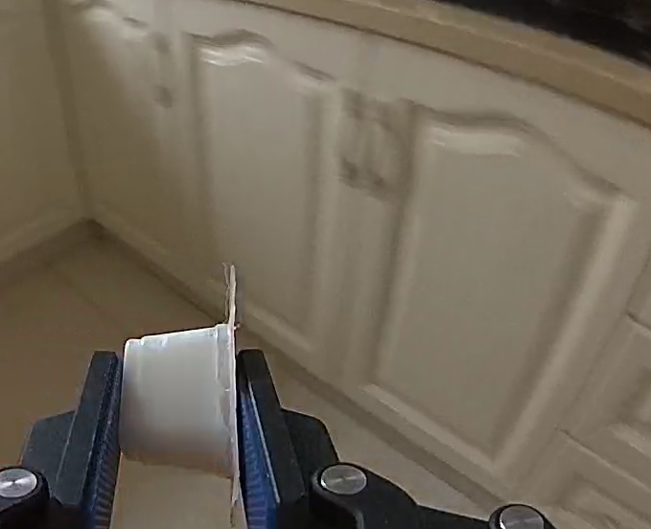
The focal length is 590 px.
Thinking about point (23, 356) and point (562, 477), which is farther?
point (23, 356)

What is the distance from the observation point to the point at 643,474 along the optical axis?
70.6 centimetres

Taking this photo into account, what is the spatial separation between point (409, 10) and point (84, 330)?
0.98 metres

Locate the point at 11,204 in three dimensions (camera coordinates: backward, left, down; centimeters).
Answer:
(-120.5, 71.2, -13.2)

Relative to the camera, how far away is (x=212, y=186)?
102.8cm

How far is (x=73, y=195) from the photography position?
1345 mm

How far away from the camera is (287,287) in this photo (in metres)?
1.03

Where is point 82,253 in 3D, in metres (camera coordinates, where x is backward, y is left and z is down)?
(-1.415, 0.615, -0.024)

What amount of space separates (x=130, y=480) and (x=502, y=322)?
0.69m

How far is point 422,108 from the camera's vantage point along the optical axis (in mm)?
679

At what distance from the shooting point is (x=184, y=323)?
1.27 meters

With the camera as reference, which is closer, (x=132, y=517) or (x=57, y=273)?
(x=132, y=517)

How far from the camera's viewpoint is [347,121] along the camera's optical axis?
2.498ft

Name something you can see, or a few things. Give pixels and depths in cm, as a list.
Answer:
- small white plastic cup (180, 402): 10.8 cm

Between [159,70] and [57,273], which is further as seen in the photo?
[57,273]

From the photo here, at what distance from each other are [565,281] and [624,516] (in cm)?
41.0

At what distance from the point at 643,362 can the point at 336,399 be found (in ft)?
2.09

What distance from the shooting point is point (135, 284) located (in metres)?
1.35
